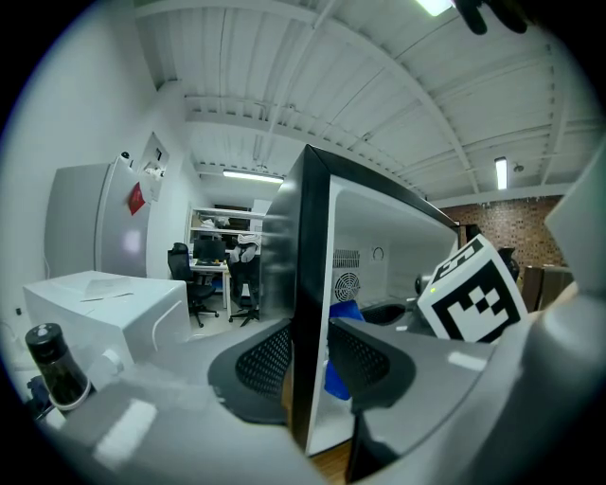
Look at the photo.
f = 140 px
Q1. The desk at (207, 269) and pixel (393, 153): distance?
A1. around 3.93 m

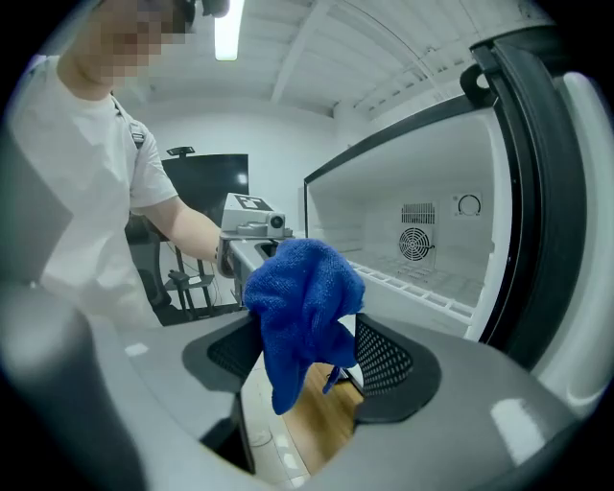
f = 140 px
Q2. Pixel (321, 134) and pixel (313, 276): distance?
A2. around 2.36 m

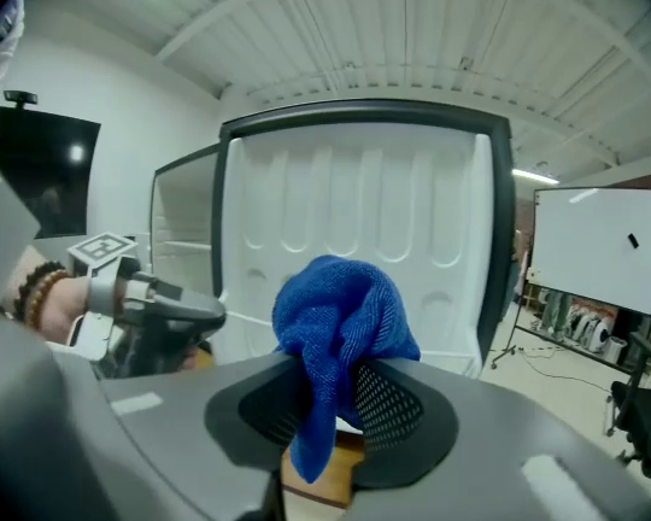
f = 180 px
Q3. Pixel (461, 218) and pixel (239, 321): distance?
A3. around 0.33 m

